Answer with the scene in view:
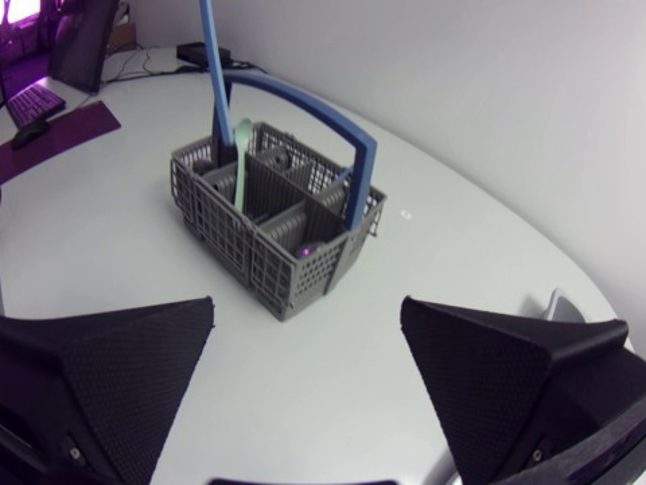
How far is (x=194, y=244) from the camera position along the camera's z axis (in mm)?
385

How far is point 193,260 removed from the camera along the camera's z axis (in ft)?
1.21

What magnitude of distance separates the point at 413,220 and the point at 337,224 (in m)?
0.25

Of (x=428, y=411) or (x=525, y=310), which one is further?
(x=525, y=310)

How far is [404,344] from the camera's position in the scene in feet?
1.13

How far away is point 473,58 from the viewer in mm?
523

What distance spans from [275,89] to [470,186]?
543 mm

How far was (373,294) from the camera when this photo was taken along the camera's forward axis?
1.275 ft

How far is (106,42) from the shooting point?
599 millimetres

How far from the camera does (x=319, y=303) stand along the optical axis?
14.32 inches

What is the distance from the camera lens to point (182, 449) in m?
0.22

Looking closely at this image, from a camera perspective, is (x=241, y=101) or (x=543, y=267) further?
(x=241, y=101)

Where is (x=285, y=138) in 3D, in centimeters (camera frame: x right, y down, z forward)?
(-5.0, -14.1, 39.5)

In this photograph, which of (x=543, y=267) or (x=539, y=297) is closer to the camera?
(x=539, y=297)

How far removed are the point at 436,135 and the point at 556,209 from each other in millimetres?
345

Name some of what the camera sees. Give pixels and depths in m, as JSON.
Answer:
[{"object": "pale green-handled utensil", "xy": [241, 146], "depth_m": 0.338}]

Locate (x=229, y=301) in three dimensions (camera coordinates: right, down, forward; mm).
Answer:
(-108, 69, 341)

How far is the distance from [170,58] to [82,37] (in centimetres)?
40.4
